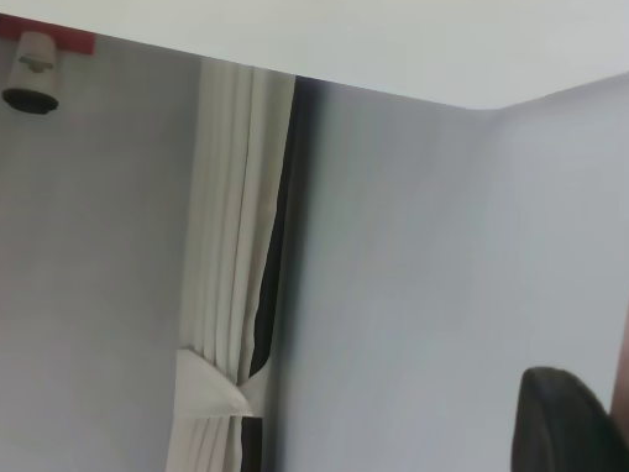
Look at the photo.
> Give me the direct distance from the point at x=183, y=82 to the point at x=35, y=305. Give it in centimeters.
41.9 cm
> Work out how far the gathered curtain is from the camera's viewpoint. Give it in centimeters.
109.4 cm
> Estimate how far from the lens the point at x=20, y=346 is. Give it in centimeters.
114.6 cm
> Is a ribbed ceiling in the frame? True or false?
false
